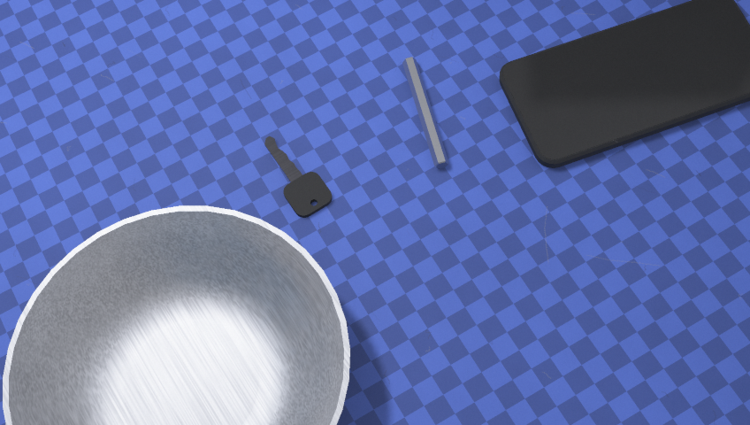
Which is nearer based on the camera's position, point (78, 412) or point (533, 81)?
point (78, 412)

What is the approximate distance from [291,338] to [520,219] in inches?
5.65

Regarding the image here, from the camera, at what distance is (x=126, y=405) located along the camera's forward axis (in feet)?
1.80

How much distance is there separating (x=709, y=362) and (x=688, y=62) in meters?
0.18

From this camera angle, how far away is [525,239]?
0.58 meters

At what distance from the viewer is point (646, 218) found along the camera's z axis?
0.58m

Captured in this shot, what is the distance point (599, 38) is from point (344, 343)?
0.25m

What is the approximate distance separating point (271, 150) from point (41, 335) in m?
0.17

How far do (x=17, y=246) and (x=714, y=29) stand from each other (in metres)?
0.42

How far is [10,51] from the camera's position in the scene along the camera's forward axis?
2.150 ft

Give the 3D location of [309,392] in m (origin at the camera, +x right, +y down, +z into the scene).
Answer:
(-0.033, 0.091, 0.534)

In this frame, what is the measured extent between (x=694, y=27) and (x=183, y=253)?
325 millimetres

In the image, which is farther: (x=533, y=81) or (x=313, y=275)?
(x=533, y=81)

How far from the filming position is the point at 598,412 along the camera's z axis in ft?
1.76

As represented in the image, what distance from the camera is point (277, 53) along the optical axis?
0.64 m

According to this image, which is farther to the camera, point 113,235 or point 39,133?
point 39,133

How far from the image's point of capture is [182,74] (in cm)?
64.0

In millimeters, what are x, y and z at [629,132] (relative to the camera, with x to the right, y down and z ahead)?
(144, -45, 595)

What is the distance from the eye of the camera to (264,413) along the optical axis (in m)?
0.54

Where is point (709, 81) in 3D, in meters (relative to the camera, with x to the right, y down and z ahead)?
(0.193, -0.075, 0.606)

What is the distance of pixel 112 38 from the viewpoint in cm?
65.5
